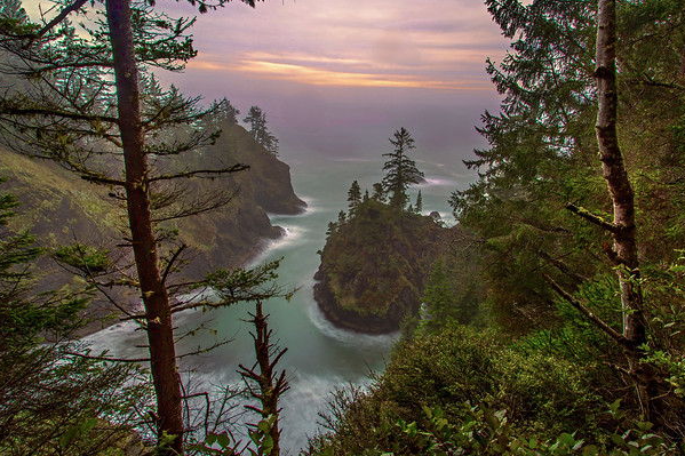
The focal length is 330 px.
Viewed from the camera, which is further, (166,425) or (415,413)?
(415,413)

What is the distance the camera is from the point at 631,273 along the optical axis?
3175 mm

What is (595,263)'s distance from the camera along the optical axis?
8721 millimetres

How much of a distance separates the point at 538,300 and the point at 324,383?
19.8m

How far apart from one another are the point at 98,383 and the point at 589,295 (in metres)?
8.91

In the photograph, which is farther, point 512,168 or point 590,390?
point 512,168

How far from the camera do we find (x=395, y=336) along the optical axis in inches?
1259

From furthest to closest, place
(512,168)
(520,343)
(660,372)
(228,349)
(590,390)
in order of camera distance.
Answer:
(228,349) > (512,168) > (520,343) > (590,390) > (660,372)

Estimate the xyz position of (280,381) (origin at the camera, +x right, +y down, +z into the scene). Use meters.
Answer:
(-0.82, 2.04, 4.29)

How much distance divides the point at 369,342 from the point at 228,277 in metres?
27.3

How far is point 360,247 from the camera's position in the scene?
35.9 metres

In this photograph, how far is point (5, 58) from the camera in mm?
36895

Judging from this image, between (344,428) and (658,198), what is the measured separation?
890 centimetres

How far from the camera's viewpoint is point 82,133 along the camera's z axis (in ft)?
16.3

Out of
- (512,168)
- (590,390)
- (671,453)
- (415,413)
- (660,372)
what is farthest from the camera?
(512,168)

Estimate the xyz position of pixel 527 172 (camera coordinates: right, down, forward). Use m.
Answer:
(6.92, -2.08, 12.22)

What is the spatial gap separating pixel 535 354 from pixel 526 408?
3.76ft

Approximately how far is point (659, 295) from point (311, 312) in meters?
33.0

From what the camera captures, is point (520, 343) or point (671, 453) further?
point (520, 343)

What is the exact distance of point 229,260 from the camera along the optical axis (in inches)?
1765

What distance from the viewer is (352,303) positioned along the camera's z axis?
110ft

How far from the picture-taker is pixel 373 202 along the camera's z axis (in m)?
35.9

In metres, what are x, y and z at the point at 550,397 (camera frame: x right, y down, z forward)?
(3.45, 2.81, 5.35)
